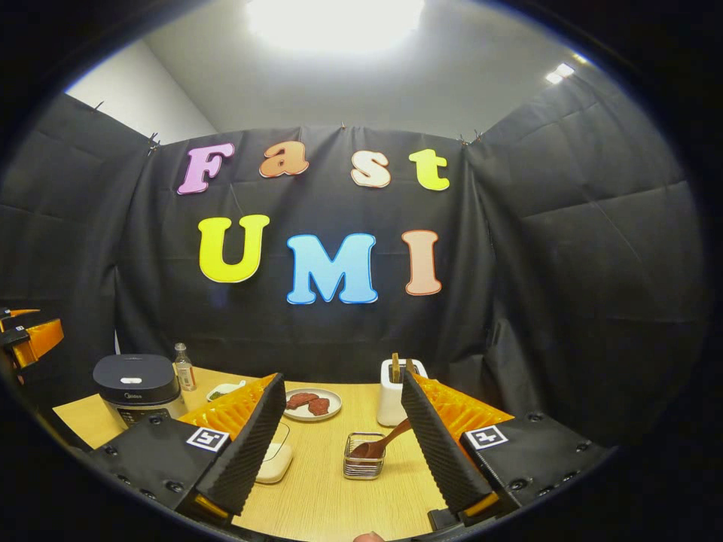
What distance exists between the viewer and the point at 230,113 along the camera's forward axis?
6.627ft

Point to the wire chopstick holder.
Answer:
(364, 456)

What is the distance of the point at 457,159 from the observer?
1.226m

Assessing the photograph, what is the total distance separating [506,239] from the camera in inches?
37.25

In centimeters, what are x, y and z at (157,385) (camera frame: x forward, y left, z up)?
(30.9, 41.4, -26.7)

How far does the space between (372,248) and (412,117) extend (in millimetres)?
1695

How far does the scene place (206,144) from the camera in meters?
1.029

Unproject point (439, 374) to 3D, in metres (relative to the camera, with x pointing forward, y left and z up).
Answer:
(1.024, -0.382, -0.556)

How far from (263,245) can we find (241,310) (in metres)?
0.332

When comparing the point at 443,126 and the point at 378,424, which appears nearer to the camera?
the point at 378,424

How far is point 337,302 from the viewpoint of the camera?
98.2 centimetres

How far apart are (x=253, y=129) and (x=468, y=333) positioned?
67.55 inches

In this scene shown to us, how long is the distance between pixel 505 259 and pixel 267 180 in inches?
46.56

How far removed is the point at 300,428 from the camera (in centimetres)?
50.1

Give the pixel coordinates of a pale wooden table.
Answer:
(319, 489)

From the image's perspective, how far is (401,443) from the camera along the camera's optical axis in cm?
44.0

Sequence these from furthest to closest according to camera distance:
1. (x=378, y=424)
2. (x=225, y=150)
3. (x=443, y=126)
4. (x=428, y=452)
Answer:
(x=443, y=126)
(x=225, y=150)
(x=378, y=424)
(x=428, y=452)

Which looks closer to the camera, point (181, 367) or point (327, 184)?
point (181, 367)

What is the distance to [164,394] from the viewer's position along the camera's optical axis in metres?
0.307
